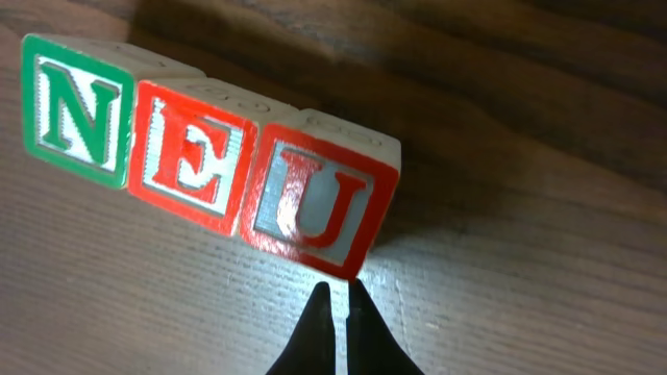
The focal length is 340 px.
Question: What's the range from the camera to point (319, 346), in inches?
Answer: Looks like 2.5 inches.

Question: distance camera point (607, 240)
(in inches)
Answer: 3.6 inches, roughly.

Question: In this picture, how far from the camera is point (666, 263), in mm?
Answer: About 91 millimeters from the camera.

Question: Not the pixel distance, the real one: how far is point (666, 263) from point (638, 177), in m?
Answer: Straight line: 0.026 meters.

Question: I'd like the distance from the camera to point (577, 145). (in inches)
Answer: Roughly 3.4 inches from the viewpoint.

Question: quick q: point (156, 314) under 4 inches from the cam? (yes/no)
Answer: no

